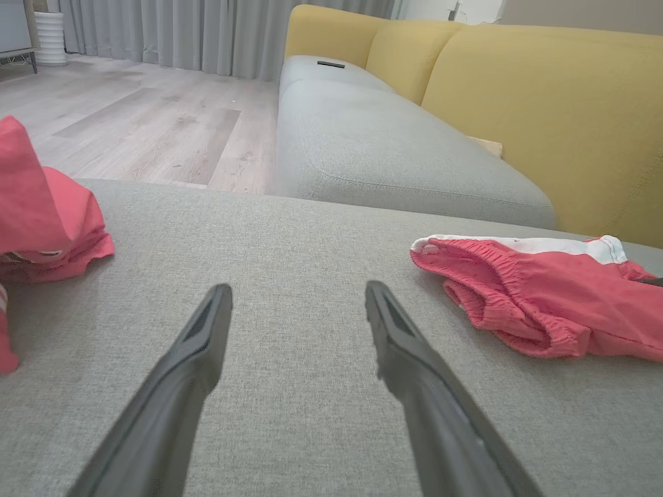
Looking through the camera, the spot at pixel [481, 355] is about 246 mm away.
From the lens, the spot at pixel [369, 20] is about 2580 mm away.
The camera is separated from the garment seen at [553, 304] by 243 mm.
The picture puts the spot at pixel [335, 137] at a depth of 761 mm.
